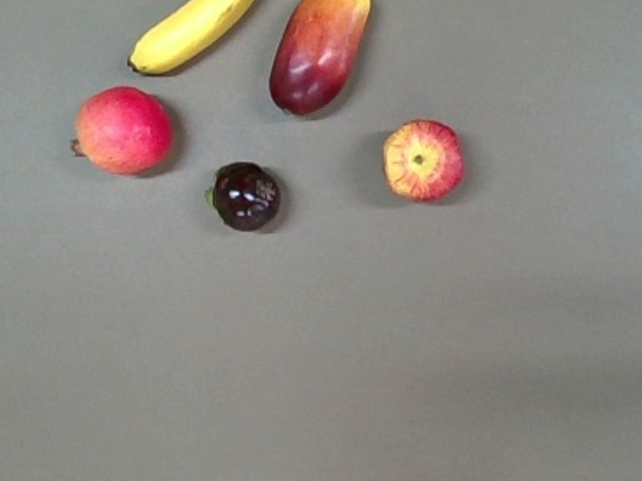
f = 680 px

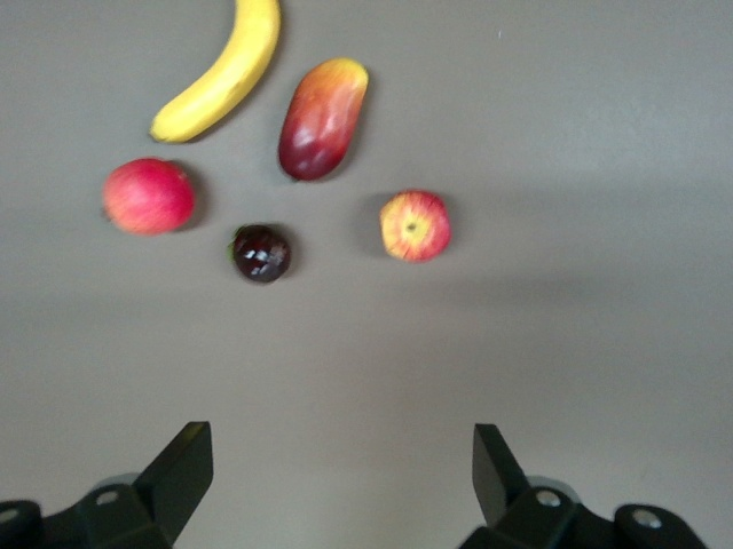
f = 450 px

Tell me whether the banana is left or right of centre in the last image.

left

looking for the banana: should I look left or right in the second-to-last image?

left

